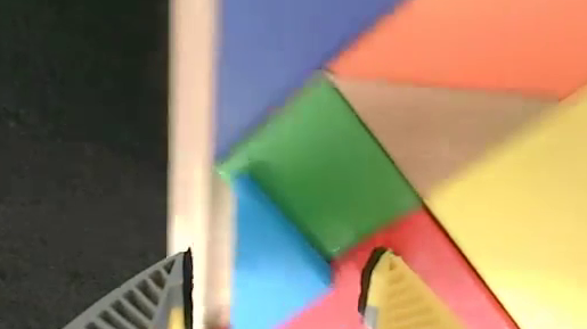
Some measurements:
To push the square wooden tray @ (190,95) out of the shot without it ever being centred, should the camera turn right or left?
right
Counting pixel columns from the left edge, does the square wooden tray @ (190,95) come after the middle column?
no
